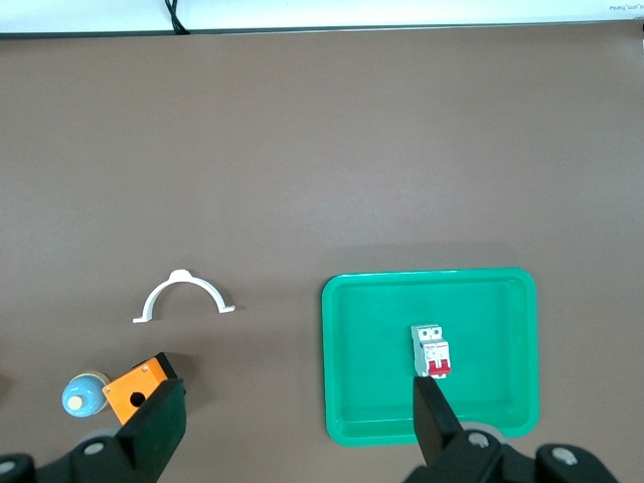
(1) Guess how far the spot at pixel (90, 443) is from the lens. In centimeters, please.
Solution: 10.4
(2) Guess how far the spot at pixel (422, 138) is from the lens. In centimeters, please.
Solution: 61.7
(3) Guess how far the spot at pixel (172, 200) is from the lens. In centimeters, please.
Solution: 60.1
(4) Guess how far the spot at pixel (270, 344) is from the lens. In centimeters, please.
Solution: 60.8
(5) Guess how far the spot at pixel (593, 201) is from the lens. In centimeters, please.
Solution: 62.9
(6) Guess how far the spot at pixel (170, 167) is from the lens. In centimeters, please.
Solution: 60.0
